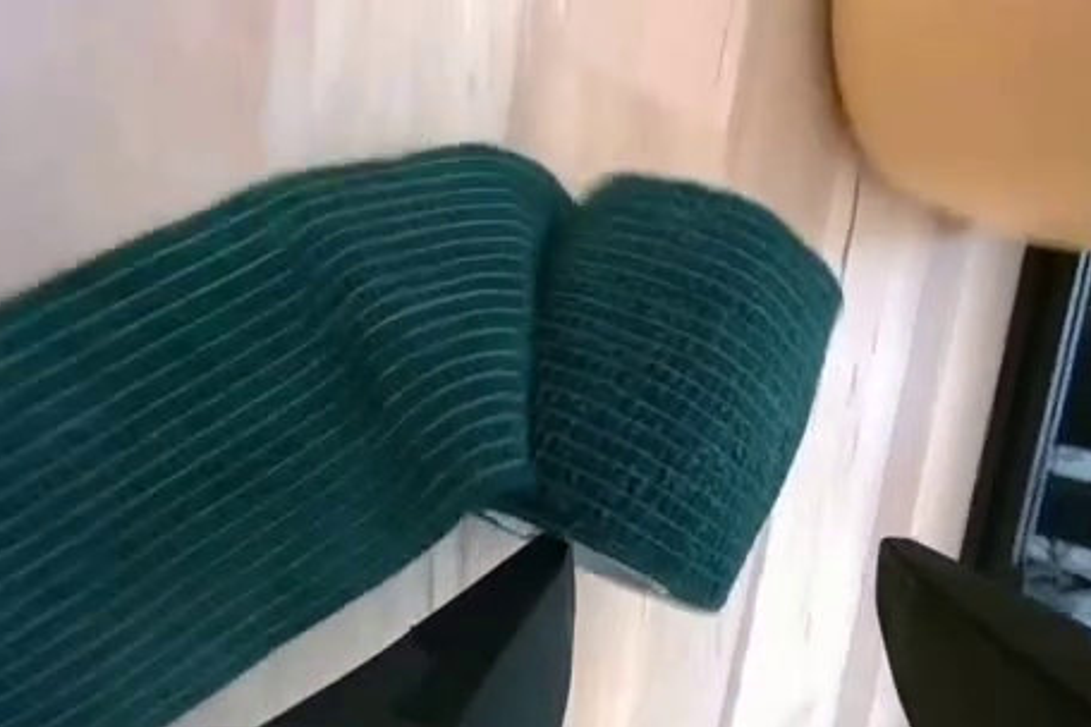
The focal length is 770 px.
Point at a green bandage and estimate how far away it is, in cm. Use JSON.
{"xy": [675, 381], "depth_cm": 11.4}
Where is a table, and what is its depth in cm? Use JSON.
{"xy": [101, 144], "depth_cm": 8.6}
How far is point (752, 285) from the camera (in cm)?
11.9
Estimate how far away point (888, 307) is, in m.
0.22
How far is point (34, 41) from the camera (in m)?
0.08
